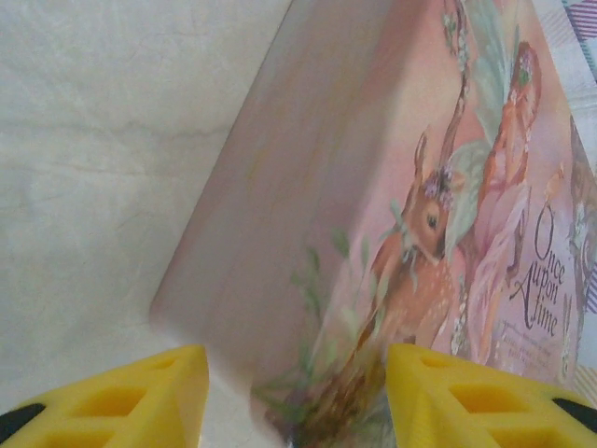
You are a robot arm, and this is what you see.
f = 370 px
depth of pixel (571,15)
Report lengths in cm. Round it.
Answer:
49 centimetres
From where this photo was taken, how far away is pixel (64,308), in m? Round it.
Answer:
0.12 metres
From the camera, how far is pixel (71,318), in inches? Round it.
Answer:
5 inches
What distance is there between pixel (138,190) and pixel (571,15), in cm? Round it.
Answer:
62 centimetres
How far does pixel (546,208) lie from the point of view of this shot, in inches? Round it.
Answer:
7 inches
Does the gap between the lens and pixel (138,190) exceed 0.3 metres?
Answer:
no
